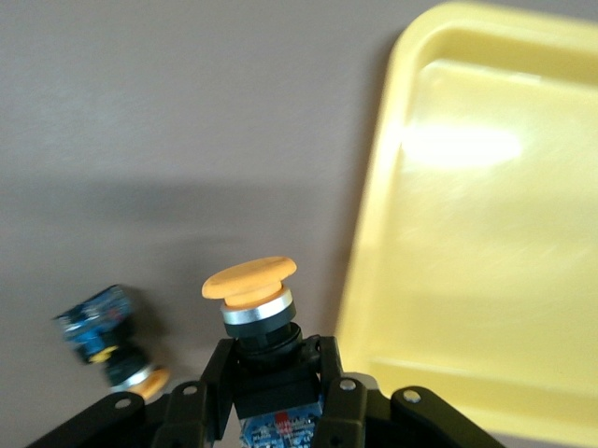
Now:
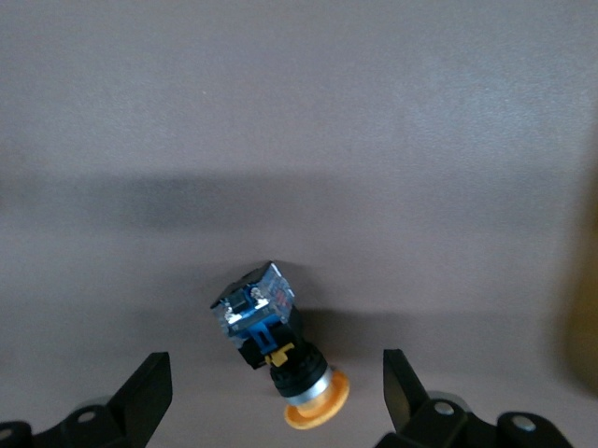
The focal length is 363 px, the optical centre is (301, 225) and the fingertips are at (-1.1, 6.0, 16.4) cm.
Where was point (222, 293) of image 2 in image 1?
[71, 308]
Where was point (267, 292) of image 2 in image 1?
[98, 308]
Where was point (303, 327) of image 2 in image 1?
[131, 334]
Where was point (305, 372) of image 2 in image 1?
[123, 368]
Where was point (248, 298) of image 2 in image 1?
[82, 313]
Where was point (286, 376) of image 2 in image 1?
[109, 371]
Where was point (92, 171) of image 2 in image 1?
out of view
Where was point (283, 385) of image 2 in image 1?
[107, 377]
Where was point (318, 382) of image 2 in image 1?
[133, 376]
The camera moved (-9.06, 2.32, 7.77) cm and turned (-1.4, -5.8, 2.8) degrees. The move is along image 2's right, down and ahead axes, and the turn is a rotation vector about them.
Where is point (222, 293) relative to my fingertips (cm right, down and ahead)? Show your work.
Match in image 1: (71, 308)
Lens distortion: small
With the camera's turn undone = (71, 308) rotated by (1.4, 5.8, -2.8) degrees = (124, 304)
Shift in x = 124 - 222 = -98 px
Pixels from centre = 124 - 301 = -177 px
Depth = (focal length * move right - pixels from centre * move ahead) / shift = (363 * (-9.06) - (-177) * 7.77) / (-98) = (-3288.78 - (-1375.29)) / (-98) = -1913.49 / (-98) = 19.5 cm
Right of the camera = (x - centre x) * depth / focal length = (222 - 301) * 19.5 / 363 = -4.2 cm
Down from the camera = (y - centre y) * depth / focal length = (293 - 225) * 19.5 / 363 = 3.7 cm
Offset = (right, down, depth) - fingertips = (-4.2, 3.7, 19.5) - (-1.1, 6.0, 16.4) = (-3.1, -2.3, 3.1) cm
Is that point where the fingertips would close? no
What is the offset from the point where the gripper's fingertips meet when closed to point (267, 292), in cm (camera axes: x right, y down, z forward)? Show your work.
Match in image 1: (98, 308)
Lens distortion: small
With the camera's turn undone = (98, 308) rotated by (1.4, 5.8, -2.8) degrees = (148, 303)
Shift in x = 148 - 267 = -119 px
Pixels from centre = 148 - 301 = -153 px
Depth = (focal length * move right - pixels from centre * move ahead) / shift = (363 * (-9.06) - (-153) * 7.77) / (-119) = (-3288.78 - (-1188.81)) / (-119) = -2099.97 / (-119) = 17.6 cm
Right of the camera = (x - centre x) * depth / focal length = (267 - 301) * 17.6 / 363 = -1.6 cm
Down from the camera = (y - centre y) * depth / focal length = (292 - 225) * 17.6 / 363 = 3.2 cm
Offset = (right, down, depth) - fingertips = (-1.6, 3.2, 17.6) - (-1.1, 6.0, 16.4) = (-0.5, -2.8, 1.2) cm
Is that point where the fingertips would close? no
